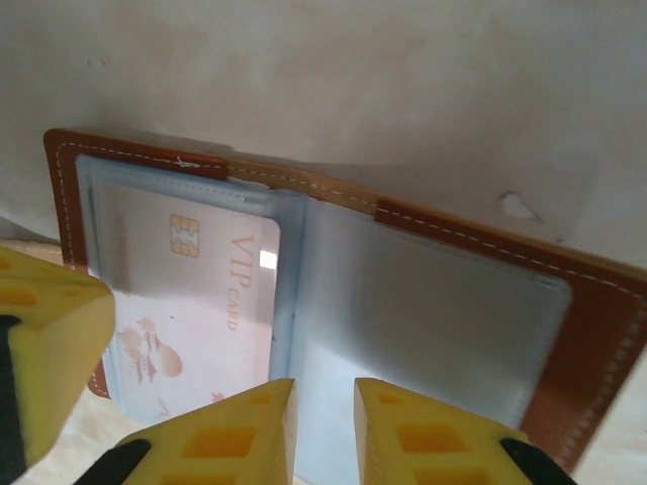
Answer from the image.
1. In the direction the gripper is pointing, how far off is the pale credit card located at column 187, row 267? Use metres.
Approx. 0.029 m.
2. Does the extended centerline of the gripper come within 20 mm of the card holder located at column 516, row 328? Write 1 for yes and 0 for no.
0
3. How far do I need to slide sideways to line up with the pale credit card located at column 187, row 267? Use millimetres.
Left by 38 mm.
